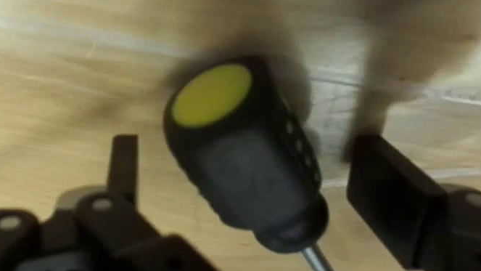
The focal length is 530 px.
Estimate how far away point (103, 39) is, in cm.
15.5
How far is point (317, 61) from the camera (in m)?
0.154
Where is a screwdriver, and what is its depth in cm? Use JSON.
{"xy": [239, 145], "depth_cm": 13.8}
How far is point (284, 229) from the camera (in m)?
0.155
